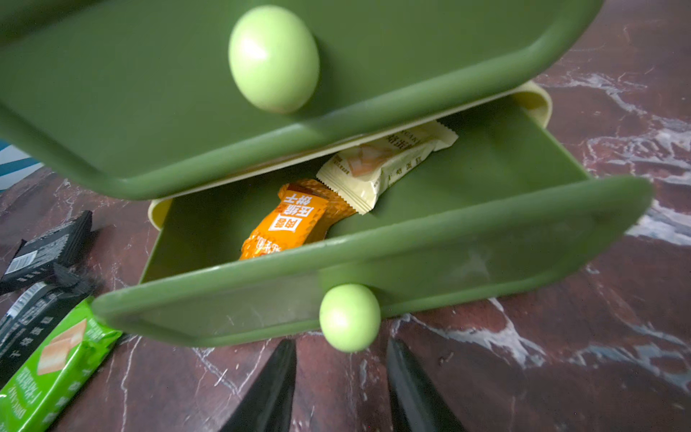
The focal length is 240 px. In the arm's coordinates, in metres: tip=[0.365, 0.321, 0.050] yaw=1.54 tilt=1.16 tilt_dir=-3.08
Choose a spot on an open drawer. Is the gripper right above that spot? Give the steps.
Open drawer: at (486, 239)
Where the gripper would land: (341, 351)
Offset right in the picture ≈ 0.053 m
Offset up in the picture ≈ 0.021 m
Picture right, in the arm's axes = (cos(yaw), sin(yaw)) = (cos(1.54), sin(1.54)) = (0.031, 1.000)
Picture up, in the arm's axes = (-sin(yaw), cos(yaw)) = (-1.000, 0.031)
Move = offset right × picture right + offset up × picture up = 0.053 × (0.031, 1.000) + 0.021 × (-1.000, 0.031) = (-0.019, 0.054) m
Target = tip + move = (0.365, 0.321) + (-0.019, 0.054) = (0.346, 0.375) m
Length of the move = √((-0.019)² + 0.054²) = 0.057 m
Lined up (within 0.02 m)? 0.057 ≥ 0.02, so no
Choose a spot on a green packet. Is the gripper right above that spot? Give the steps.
Green packet: at (55, 367)
Where the gripper would land: (341, 351)
Offset right in the picture ≈ -0.182 m
Offset up in the picture ≈ 0.003 m
Picture right, in the arm's axes = (cos(yaw), sin(yaw)) = (cos(1.54), sin(1.54)) = (0.031, 1.000)
Picture up, in the arm's axes = (-sin(yaw), cos(yaw)) = (-1.000, 0.031)
Move = offset right × picture right + offset up × picture up = -0.182 × (0.031, 1.000) + 0.003 × (-1.000, 0.031) = (-0.009, -0.182) m
Target = tip + move = (0.365, 0.321) + (-0.009, -0.182) = (0.356, 0.139) m
Length of the move = √((-0.009)² + (-0.182)²) = 0.182 m
Lined up (within 0.02 m)? 0.182 ≥ 0.02, so no
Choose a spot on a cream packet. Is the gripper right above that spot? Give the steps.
Cream packet: at (385, 164)
Where the gripper would land: (341, 351)
Offset right in the picture ≈ 0.028 m
Offset up in the picture ≈ 0.098 m
Picture right, in the arm's axes = (cos(yaw), sin(yaw)) = (cos(1.54), sin(1.54)) = (0.031, 1.000)
Picture up, in the arm's axes = (-sin(yaw), cos(yaw)) = (-1.000, 0.031)
Move = offset right × picture right + offset up × picture up = 0.028 × (0.031, 1.000) + 0.098 × (-1.000, 0.031) = (-0.097, 0.031) m
Target = tip + move = (0.365, 0.321) + (-0.097, 0.031) = (0.268, 0.352) m
Length of the move = √((-0.097)² + 0.031²) = 0.102 m
Lined up (within 0.02 m)? 0.102 ≥ 0.02, so no
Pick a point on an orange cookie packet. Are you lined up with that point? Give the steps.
Orange cookie packet: at (296, 221)
Where the gripper would land: (341, 351)
Offset right in the picture ≈ -0.027 m
Offset up in the picture ≈ 0.065 m
Picture right, in the arm's axes = (cos(yaw), sin(yaw)) = (cos(1.54), sin(1.54)) = (0.031, 1.000)
Picture up, in the arm's axes = (-sin(yaw), cos(yaw)) = (-1.000, 0.031)
Move = offset right × picture right + offset up × picture up = -0.027 × (0.031, 1.000) + 0.065 × (-1.000, 0.031) = (-0.066, -0.025) m
Target = tip + move = (0.365, 0.321) + (-0.066, -0.025) = (0.299, 0.296) m
Length of the move = √((-0.066)² + (-0.025)²) = 0.071 m
Lined up (within 0.02 m)? 0.071 ≥ 0.02, so no
